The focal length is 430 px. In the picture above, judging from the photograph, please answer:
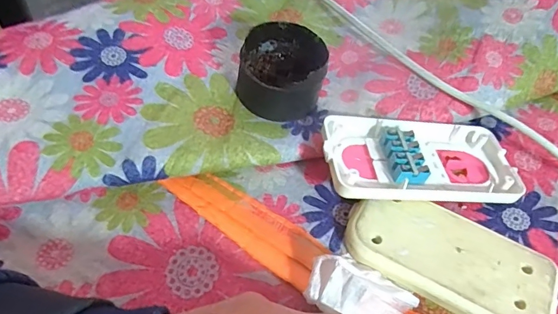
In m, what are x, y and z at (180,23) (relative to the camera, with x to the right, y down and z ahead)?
(-0.074, -0.101, 0.323)

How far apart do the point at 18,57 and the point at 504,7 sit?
340 mm

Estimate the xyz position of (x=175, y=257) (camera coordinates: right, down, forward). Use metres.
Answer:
(-0.060, 0.058, 0.249)

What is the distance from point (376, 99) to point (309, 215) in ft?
0.331

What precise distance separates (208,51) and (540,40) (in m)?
0.241

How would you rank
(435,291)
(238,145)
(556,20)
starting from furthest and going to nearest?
1. (556,20)
2. (238,145)
3. (435,291)

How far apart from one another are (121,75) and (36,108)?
2.14 inches

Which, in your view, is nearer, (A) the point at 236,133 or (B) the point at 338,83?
(A) the point at 236,133

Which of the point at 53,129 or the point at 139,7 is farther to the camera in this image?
the point at 139,7

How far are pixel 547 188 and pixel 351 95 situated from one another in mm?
143

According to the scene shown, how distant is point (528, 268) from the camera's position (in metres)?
0.238

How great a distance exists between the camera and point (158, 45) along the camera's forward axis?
30.3 centimetres

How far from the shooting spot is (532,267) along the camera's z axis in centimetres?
23.9

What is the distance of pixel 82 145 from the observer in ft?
0.805

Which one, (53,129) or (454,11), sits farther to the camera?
(454,11)

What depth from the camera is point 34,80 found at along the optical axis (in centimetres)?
27.0

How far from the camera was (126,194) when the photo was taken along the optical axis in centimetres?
26.7

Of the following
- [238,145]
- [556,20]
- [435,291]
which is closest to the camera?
[435,291]

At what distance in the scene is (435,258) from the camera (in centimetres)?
23.5

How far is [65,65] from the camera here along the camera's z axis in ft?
0.910

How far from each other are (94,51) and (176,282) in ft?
0.534

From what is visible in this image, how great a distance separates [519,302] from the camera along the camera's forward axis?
0.225 meters

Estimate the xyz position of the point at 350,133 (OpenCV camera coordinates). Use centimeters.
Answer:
(4.7, -1.6, 28.2)
